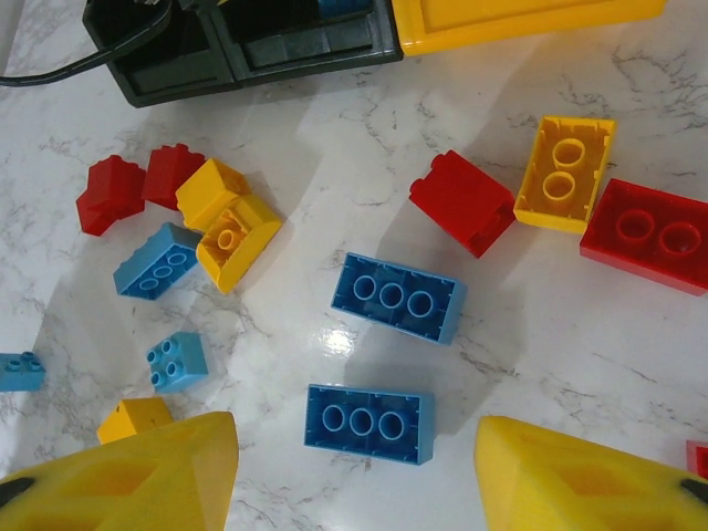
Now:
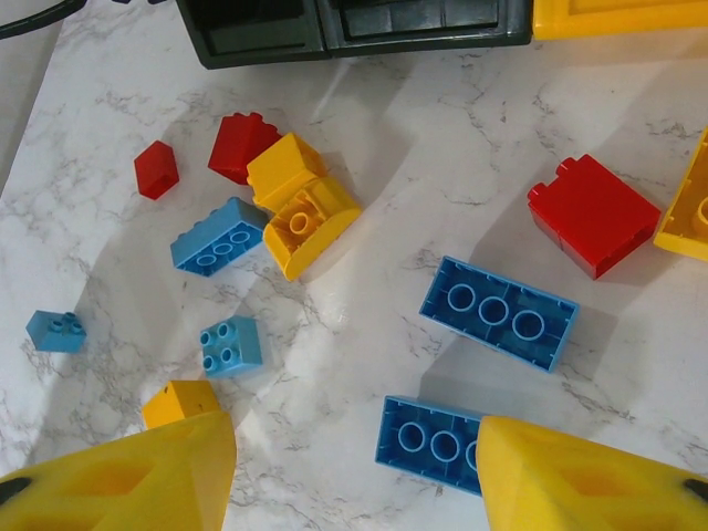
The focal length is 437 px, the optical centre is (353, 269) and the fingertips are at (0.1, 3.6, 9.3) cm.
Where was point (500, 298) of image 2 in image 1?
[397, 283]
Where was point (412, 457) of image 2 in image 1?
[335, 436]
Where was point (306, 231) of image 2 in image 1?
[233, 246]
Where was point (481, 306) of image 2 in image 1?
[381, 293]
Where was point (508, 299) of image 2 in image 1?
[404, 284]
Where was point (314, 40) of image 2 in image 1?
[224, 73]
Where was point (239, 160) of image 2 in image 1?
[168, 189]
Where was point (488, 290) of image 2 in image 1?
[386, 278]
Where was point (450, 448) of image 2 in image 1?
[366, 423]
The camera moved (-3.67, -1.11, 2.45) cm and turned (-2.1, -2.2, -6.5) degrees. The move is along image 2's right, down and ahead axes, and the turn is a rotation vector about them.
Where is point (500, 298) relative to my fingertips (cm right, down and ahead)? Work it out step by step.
Match in image 1: (397, 283)
Lens distortion: small
With the camera's turn undone = (397, 283) rotated by (2.1, 2.2, 6.5) degrees = (413, 273)
Disparity in x = 413 - 500 = -87 px
Pixels from centre = 413 - 353 = 60 px
Depth = (focal length * move right - pixels from centre * move ahead) / disparity = (437 * (-3.67) - 60 * 2.45) / (-87) = (-1603.79 - 147) / (-87) = -1750.79 / (-87) = 20.1 cm
Right of the camera = (x - centre x) * depth / focal length = (500 - 353) * 20.1 / 437 = 6.8 cm
Down from the camera = (y - centre y) * depth / focal length = (298 - 269) * 20.1 / 437 = 1.3 cm
Offset = (right, down, depth) - fingertips = (6.8, 1.3, 20.1) - (0.1, 3.6, 9.3) = (6.7, -2.3, 10.8) cm
Between the fingers? no
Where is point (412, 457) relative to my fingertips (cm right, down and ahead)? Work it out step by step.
Match in image 1: (335, 436)
Lens distortion: small
With the camera's turn undone = (335, 436) rotated by (2.1, 2.2, 6.5) degrees = (334, 416)
Disparity in x = 334 - 412 = -78 px
Pixels from centre = 334 - 353 = -19 px
Depth = (focal length * move right - pixels from centre * move ahead) / disparity = (437 * (-3.67) - (-19) * 2.45) / (-78) = (-1603.79 - (-46.55)) / (-78) = -1557.24 / (-78) = 20.0 cm
Right of the camera = (x - centre x) * depth / focal length = (412 - 353) * 20.0 / 437 = 2.7 cm
Down from the camera = (y - centre y) * depth / focal length = (457 - 269) * 20.0 / 437 = 8.6 cm
Offset = (right, down, depth) - fingertips = (2.7, 8.6, 20.0) - (0.1, 3.6, 9.3) = (2.6, 5.0, 10.7) cm
Between the fingers? no
